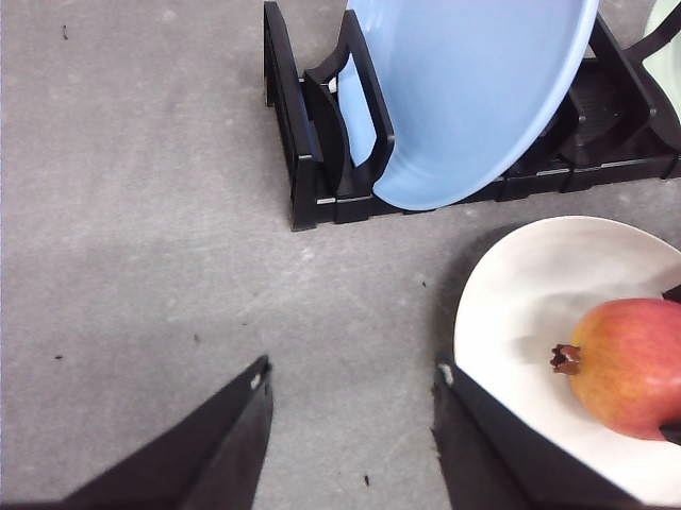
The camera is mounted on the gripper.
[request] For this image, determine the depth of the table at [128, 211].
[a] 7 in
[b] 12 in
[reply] b
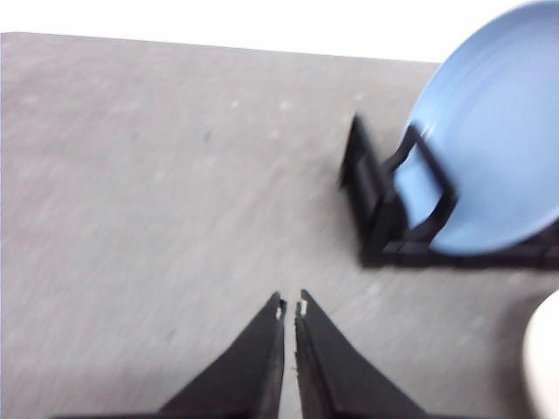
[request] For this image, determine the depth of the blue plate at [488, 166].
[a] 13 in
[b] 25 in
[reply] a
